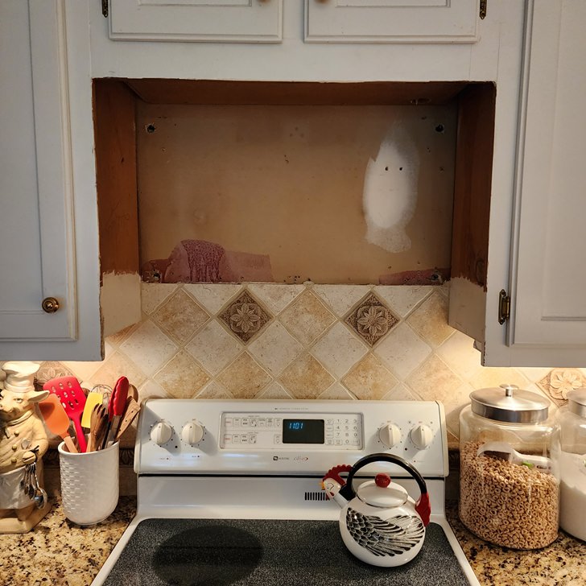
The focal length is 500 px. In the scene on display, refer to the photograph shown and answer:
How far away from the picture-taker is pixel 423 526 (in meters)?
1.01

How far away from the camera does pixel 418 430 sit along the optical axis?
1.19m

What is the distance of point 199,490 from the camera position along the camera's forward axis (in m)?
1.20

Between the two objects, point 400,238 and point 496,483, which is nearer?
point 496,483

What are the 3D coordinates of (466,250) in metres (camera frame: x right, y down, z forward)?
(0.39, -0.10, 1.13)

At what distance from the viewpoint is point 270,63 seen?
3.01 ft

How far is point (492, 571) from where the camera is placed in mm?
1002

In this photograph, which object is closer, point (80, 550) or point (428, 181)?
point (80, 550)

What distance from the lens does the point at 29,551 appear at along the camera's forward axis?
1.06 metres

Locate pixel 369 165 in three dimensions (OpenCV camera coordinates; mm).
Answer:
(189, -318, 1243)

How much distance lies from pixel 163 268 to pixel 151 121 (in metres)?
0.37

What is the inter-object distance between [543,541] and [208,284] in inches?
37.8

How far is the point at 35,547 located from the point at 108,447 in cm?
24

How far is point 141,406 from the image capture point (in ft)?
4.10

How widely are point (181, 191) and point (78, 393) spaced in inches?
21.7

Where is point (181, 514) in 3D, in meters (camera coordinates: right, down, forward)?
(-0.27, 0.53, 1.19)

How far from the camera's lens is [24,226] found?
956mm

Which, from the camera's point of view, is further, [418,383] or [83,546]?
[418,383]

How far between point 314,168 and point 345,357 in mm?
488

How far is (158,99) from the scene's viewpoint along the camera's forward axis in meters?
1.19

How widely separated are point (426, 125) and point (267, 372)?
0.74 m
